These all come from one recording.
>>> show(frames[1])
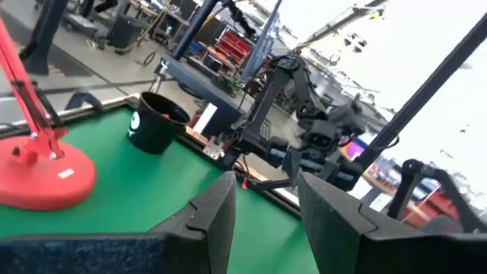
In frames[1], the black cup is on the left.
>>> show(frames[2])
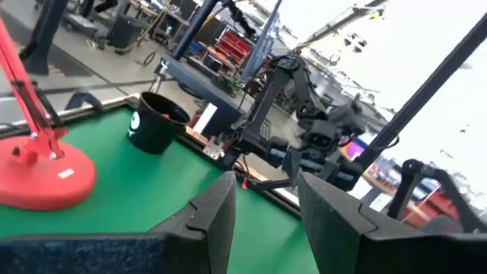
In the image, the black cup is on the left.
